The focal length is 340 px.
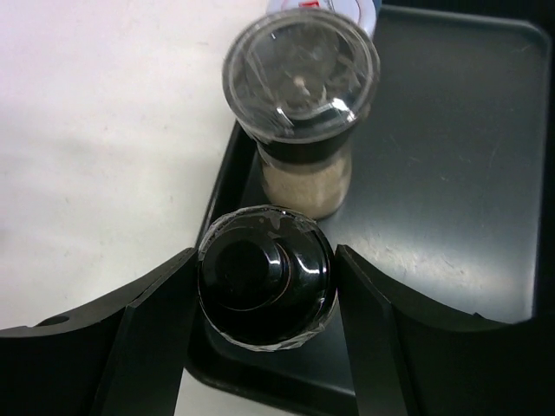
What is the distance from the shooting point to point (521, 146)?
252 millimetres

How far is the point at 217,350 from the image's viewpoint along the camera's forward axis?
232 mm

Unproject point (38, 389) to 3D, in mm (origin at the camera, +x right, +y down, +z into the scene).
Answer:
(-39, 29, 55)

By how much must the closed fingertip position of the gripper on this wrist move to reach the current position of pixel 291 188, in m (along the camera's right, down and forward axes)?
(0.013, -0.033, 0.054)

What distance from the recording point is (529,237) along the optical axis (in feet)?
0.765

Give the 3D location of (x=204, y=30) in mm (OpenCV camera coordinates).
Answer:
(-69, -167, 313)

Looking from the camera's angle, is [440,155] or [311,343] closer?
[311,343]

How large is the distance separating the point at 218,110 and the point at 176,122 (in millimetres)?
37

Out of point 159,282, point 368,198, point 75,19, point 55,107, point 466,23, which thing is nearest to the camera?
point 159,282

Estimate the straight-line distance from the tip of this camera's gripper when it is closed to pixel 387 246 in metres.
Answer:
0.123

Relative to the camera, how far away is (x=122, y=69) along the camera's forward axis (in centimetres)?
31.0

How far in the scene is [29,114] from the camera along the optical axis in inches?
12.07

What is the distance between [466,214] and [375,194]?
65mm

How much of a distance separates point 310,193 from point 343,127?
0.265 ft

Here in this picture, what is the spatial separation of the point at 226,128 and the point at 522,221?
23.1 centimetres

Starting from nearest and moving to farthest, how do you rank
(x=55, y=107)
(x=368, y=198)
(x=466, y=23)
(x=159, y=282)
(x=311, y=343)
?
(x=159, y=282), (x=311, y=343), (x=368, y=198), (x=466, y=23), (x=55, y=107)

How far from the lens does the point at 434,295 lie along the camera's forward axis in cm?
22.9

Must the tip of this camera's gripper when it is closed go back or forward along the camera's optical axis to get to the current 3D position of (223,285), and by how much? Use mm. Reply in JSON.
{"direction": "back", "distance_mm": 38}

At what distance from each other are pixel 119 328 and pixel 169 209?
20.0cm

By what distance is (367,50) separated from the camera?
13.4 centimetres

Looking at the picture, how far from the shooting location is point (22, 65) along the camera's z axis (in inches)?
12.76

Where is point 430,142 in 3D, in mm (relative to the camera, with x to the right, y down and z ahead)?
(116, -52, 260)

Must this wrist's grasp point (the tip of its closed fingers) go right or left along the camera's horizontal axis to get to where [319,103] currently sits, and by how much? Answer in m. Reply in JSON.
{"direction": "right", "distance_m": 0.020}

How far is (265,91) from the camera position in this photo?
0.133 metres

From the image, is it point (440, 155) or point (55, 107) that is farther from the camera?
point (55, 107)

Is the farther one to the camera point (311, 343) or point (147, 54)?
point (147, 54)

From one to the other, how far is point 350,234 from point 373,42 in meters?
0.171
